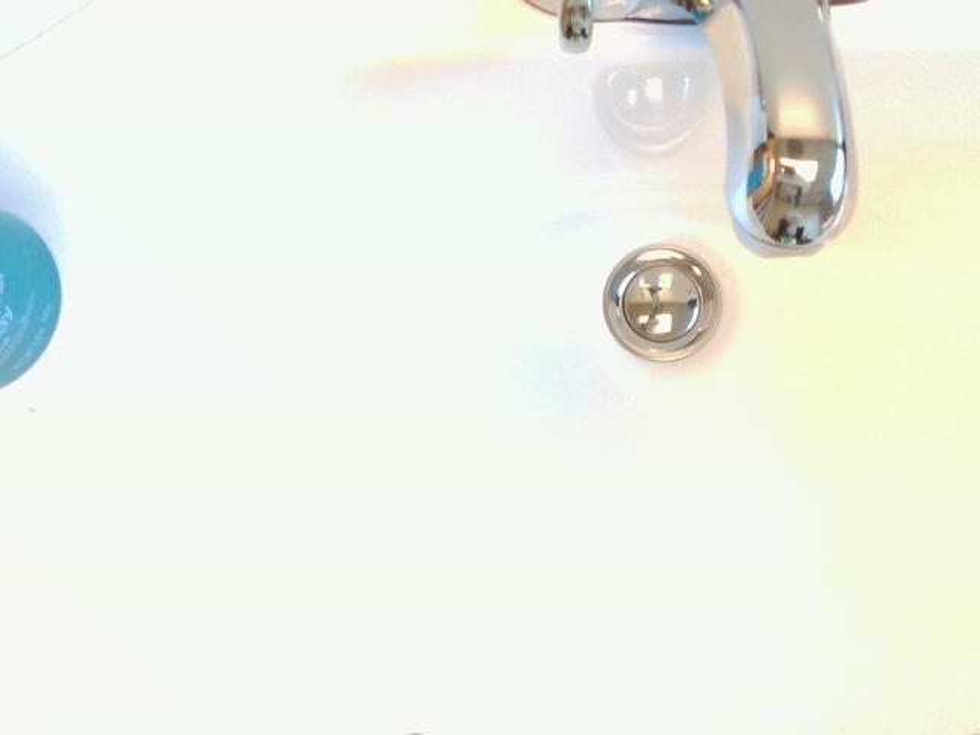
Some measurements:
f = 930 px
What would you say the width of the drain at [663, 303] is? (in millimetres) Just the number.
54

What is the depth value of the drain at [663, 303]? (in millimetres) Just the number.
446

